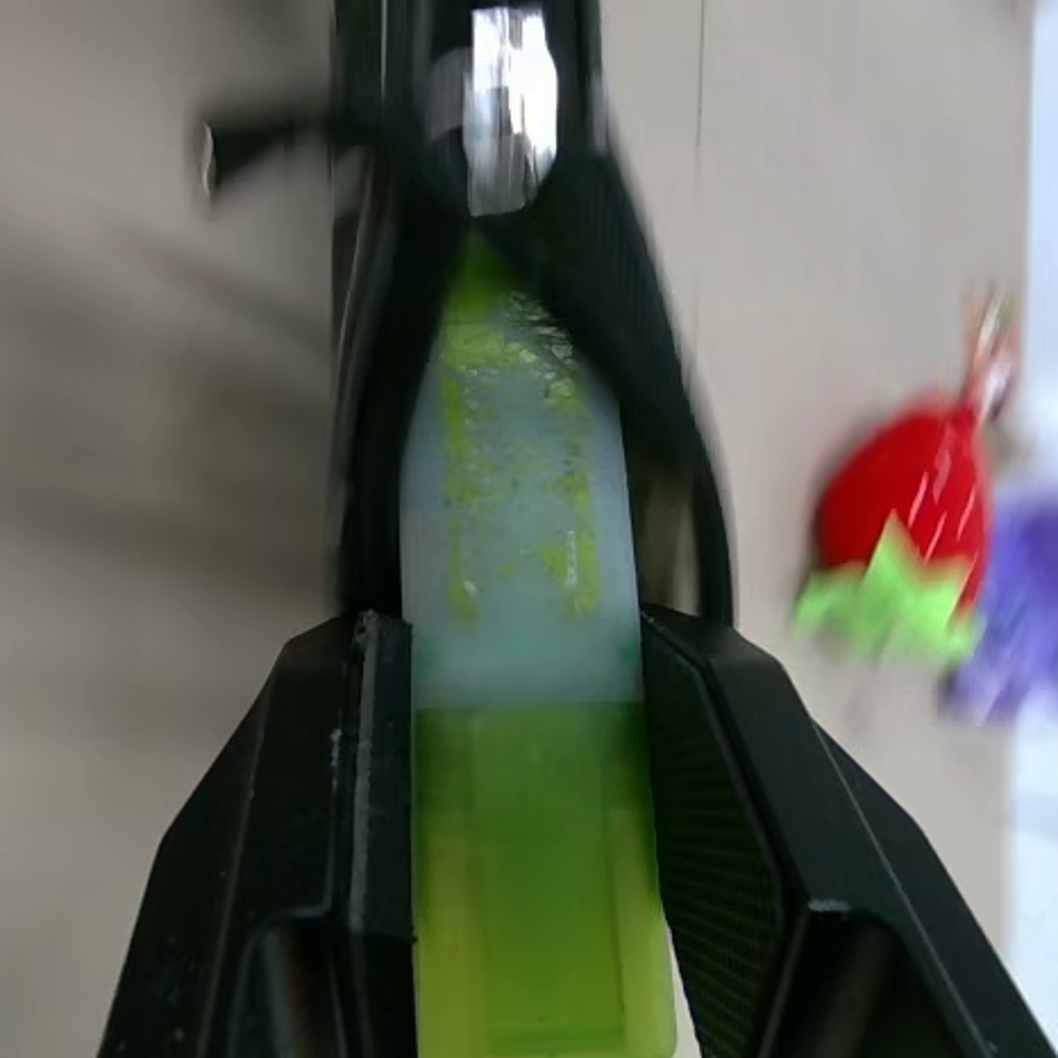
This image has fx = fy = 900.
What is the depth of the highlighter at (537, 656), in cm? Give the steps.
True size ≈ 2.2 cm
Edge pixels: (413, 663), (640, 652)
Apparent size = √((640 - 413)² + (663 - 652)²) = 227 px
Distance from the camera = focal length × true size / apparent size = 900 × 2.2 / 227 = 8.7 cm
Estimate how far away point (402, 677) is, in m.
0.082
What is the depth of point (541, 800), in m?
0.086
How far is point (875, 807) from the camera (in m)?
0.065
